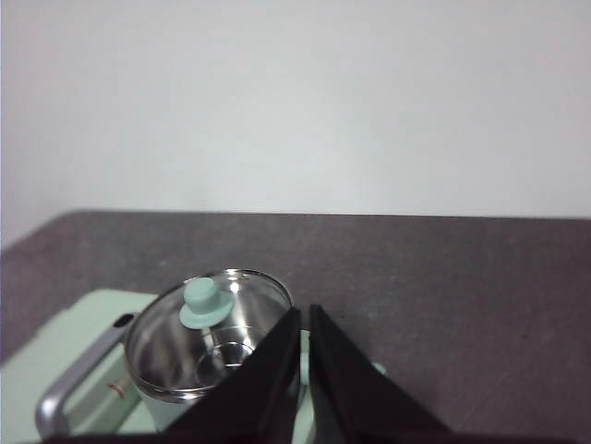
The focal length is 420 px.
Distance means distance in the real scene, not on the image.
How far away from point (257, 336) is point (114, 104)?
67.8cm

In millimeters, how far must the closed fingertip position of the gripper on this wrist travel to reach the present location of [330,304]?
493

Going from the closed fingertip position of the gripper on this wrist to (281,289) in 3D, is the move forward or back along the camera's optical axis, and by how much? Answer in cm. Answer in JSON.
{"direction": "forward", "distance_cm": 29.4}

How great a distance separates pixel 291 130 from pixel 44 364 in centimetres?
53.3

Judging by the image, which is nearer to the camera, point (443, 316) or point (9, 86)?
point (443, 316)

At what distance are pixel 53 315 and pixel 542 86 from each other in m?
0.845

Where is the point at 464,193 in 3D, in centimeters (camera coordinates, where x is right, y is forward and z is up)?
(28.7, 74.3, 4.8)

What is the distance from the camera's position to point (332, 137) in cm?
76.7

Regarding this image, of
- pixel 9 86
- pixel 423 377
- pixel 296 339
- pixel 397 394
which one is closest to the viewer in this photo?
pixel 397 394

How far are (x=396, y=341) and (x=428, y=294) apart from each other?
10.3cm

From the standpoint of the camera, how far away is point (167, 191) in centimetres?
95.4

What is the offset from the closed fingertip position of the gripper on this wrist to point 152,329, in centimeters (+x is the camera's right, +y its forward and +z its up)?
(-15.0, 29.2, -7.9)

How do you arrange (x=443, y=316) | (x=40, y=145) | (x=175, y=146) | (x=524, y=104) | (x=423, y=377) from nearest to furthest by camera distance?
(x=423, y=377), (x=443, y=316), (x=524, y=104), (x=175, y=146), (x=40, y=145)

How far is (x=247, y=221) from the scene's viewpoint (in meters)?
0.873

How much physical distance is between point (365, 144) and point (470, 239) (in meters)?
0.244

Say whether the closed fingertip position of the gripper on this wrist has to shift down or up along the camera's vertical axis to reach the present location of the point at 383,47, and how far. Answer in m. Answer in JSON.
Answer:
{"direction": "up", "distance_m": 0.306}

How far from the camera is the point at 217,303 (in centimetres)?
37.2

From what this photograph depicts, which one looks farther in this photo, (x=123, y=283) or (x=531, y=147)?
(x=123, y=283)

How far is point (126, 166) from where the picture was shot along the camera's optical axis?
95.7 cm

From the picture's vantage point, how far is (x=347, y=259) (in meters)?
0.698

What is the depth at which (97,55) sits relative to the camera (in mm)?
836

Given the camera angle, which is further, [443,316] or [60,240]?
[60,240]

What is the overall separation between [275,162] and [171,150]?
0.239 meters

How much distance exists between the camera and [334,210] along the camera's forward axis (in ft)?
2.766

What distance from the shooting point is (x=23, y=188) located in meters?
1.101

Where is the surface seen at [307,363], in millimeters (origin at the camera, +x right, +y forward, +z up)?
(4, 369, -127)

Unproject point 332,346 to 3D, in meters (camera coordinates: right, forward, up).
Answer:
(0.007, 0.095, -0.029)
